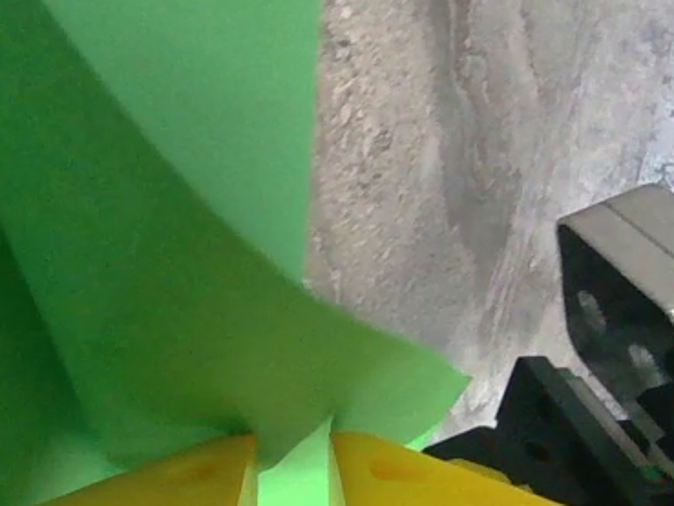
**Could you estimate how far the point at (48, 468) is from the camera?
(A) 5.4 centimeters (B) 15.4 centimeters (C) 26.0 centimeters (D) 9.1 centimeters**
D

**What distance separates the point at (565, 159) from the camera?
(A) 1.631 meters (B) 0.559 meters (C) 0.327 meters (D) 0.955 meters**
C

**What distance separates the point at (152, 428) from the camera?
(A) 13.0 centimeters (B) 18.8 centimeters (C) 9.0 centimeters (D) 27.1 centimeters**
C

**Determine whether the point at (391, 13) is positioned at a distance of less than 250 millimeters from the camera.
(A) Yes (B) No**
A

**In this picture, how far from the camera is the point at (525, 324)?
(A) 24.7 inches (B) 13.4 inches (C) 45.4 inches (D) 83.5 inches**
B

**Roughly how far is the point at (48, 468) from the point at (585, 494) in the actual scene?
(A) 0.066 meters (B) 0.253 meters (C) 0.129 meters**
C

